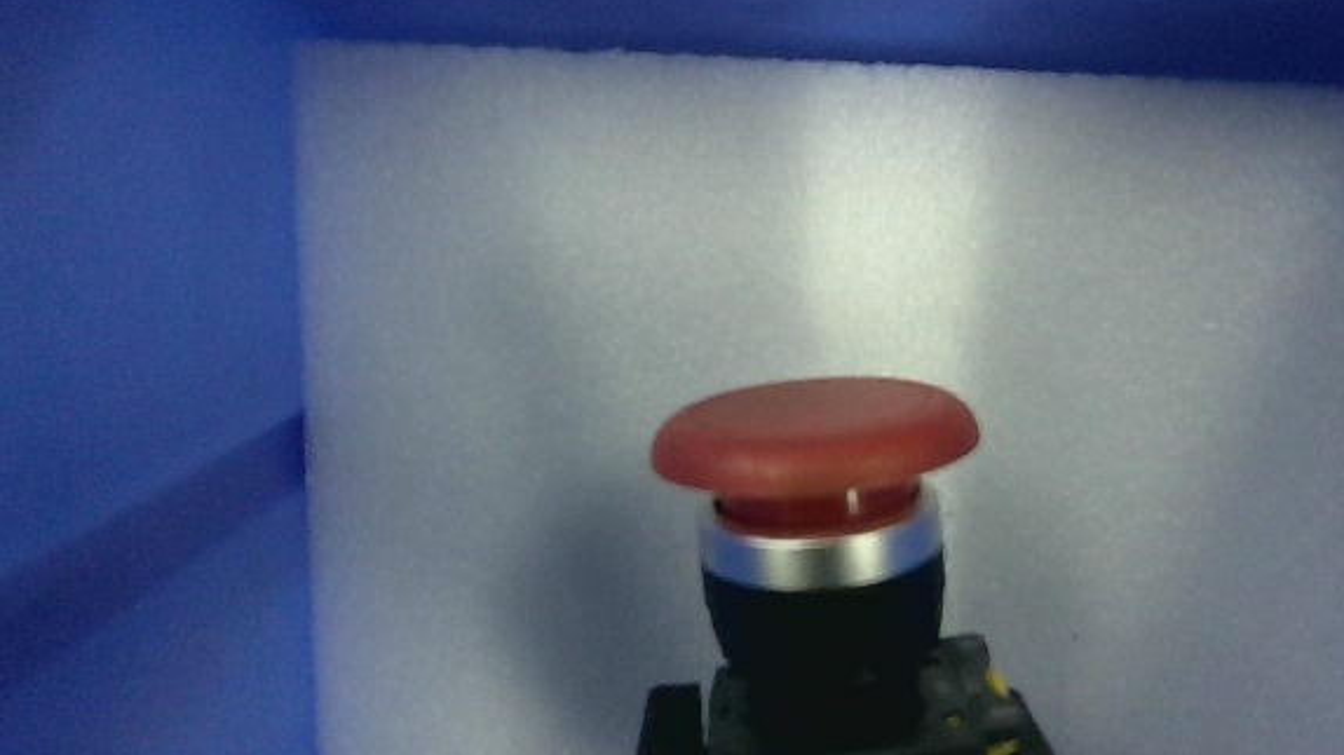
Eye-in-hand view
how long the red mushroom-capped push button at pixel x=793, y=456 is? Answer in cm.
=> I'd put the red mushroom-capped push button at pixel x=793, y=456 at 4.2 cm.
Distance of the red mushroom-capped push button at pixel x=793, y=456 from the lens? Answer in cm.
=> Estimated at 13.2 cm.
